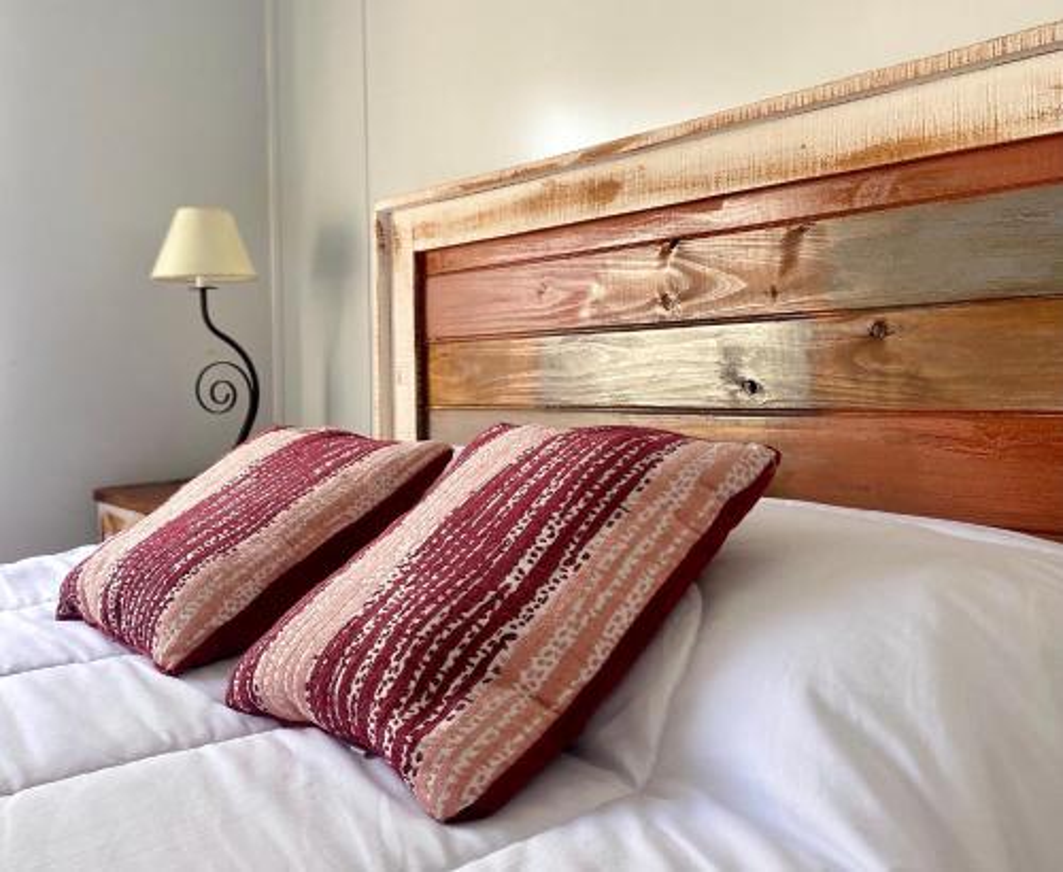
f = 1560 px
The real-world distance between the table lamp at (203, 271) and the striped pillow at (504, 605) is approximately 1.2 metres.
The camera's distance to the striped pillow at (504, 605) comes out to 1.5 metres.
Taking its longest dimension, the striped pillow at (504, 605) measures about 0.5 metres.
